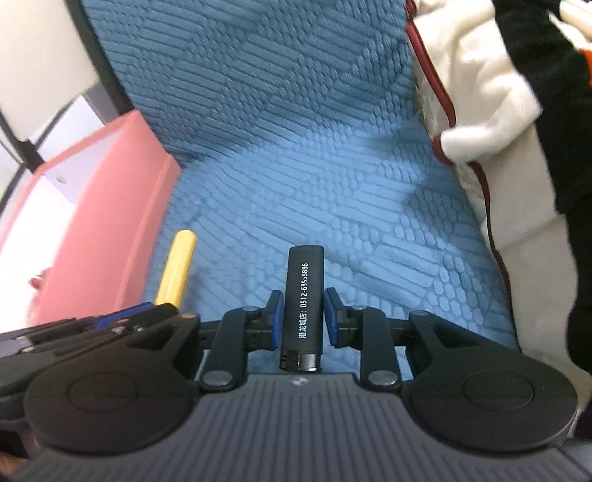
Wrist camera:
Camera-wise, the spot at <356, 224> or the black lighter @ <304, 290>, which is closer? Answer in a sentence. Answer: Of the spot at <356, 224> and the black lighter @ <304, 290>, the camera is closer to the black lighter @ <304, 290>.
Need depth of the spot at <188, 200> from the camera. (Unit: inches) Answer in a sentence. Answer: From the lens, the spot at <188, 200> is about 13.3 in away.
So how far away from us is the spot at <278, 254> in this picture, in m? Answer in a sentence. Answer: The z-distance from the camera to the spot at <278, 254> is 0.269 m.
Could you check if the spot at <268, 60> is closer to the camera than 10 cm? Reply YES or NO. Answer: NO
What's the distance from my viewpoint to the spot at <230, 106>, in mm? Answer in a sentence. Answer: The spot at <230, 106> appears at a camera distance of 328 mm.
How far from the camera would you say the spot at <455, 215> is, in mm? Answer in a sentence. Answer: The distance from the camera to the spot at <455, 215> is 243 mm.
